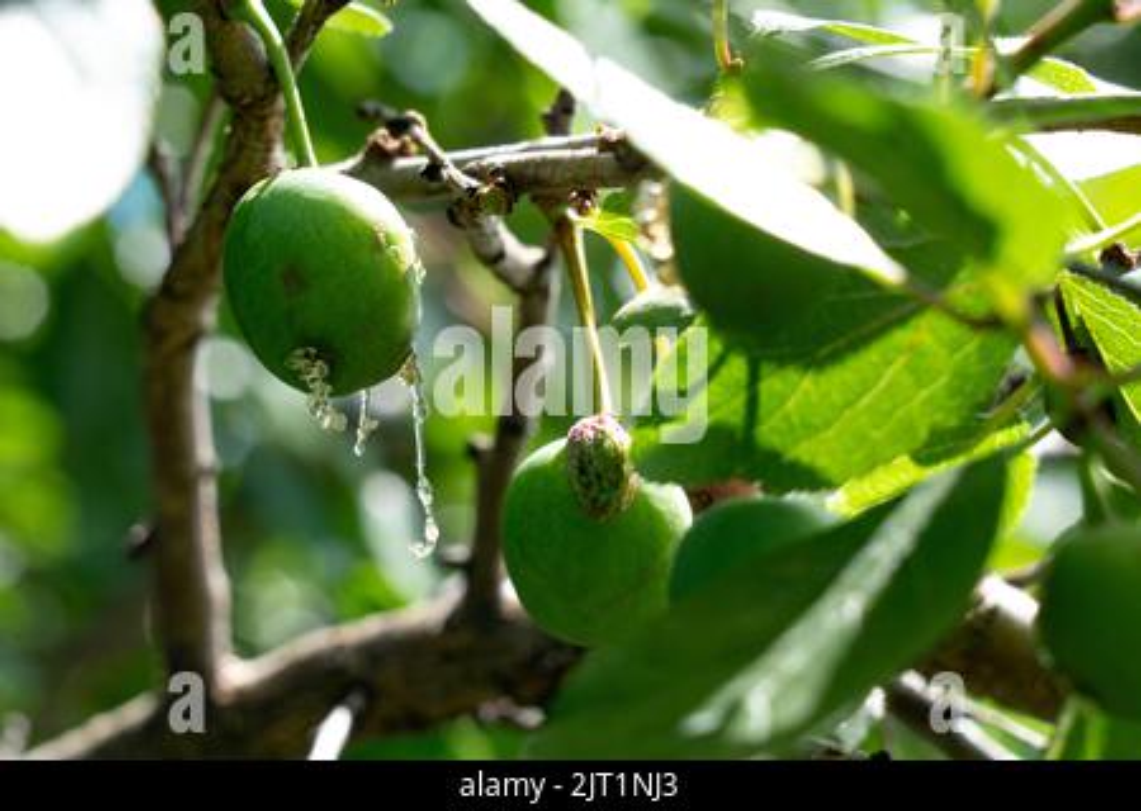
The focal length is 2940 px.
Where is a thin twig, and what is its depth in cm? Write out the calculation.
Position in the image: (947, 736)
Opposite edges: (886, 688), (1015, 759)
Size in the image = sqrt((1015 - 886)^2 + (759 - 688)^2) = 147 px
Actual size ≈ 2.5 cm
Depth = focal length * actual size / size in the image = 2940 * 2.5 / 147 = 50.0 cm
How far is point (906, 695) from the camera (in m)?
0.516
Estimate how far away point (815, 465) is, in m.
0.377
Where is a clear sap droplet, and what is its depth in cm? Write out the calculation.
Position in the image: (422, 459)
Opposite edges: (414, 353), (427, 556)
Size in the image = sqrt((427 - 414)^2 + (556 - 353)^2) = 203 px
Actual size ≈ 2.8 cm
Depth = focal length * actual size / size in the image = 2940 * 2.8 / 203 = 40.6 cm
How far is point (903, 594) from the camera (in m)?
0.327
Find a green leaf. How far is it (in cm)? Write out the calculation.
Position in the image: (789, 632)
Opposite edges: (536, 753), (997, 520)
Size in the image = sqrt((997 - 536)^2 + (753 - 520)^2) = 517 px
Actual size ≈ 5.7 cm
Depth = focal length * actual size / size in the image = 2940 * 5.7 / 517 = 32.4 cm
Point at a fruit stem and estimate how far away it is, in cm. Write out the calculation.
Position in the image: (584, 305)
Opposite edges: (566, 216), (607, 411)
Size in the image = sqrt((607 - 566)^2 + (411 - 216)^2) = 199 px
Actual size ≈ 2.9 cm
Depth = focal length * actual size / size in the image = 2940 * 2.9 / 199 = 42.8 cm
